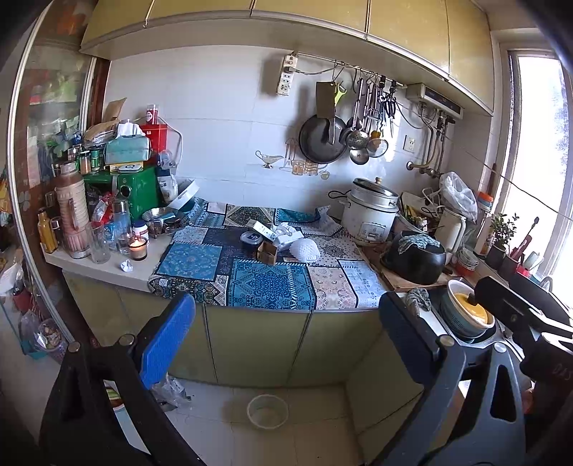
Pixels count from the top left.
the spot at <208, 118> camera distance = 86.5 cm
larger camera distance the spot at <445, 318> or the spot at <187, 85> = The spot at <187, 85>
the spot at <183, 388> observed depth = 81.2 cm
